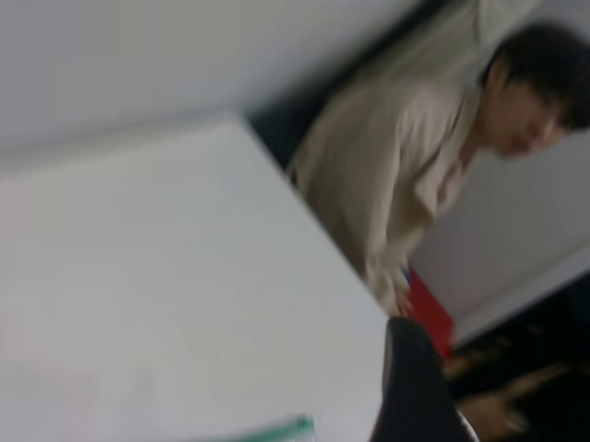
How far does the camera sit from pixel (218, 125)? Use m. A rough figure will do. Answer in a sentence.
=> Pixel (218, 125) has a depth from the camera of 0.75 m.
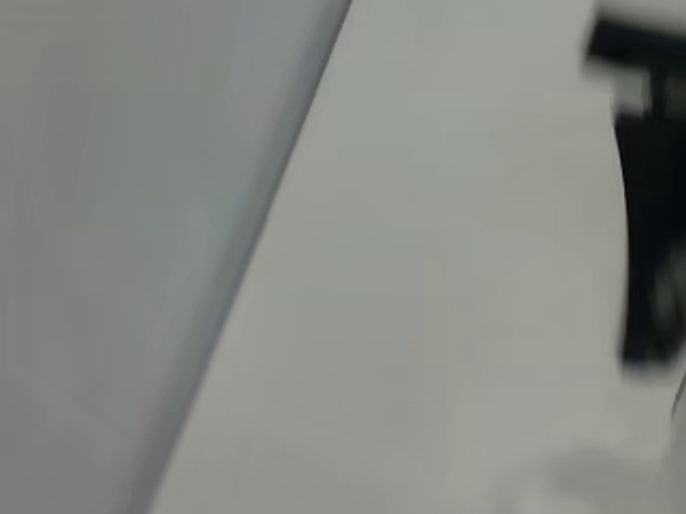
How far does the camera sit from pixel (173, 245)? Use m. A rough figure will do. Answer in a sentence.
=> Pixel (173, 245) has a depth from the camera of 0.58 m.
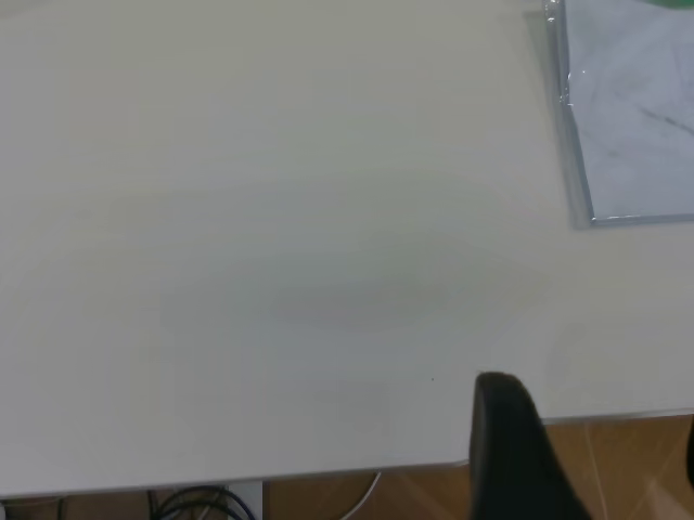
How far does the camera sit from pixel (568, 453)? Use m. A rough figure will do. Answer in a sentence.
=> Pixel (568, 453) has a depth from the camera of 1.28 m.
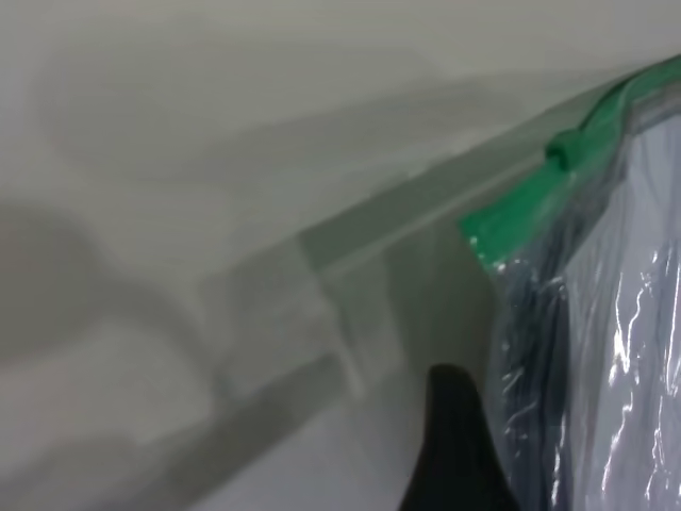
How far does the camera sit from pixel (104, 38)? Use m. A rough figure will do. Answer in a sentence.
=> Pixel (104, 38) has a depth from the camera of 0.13 m.
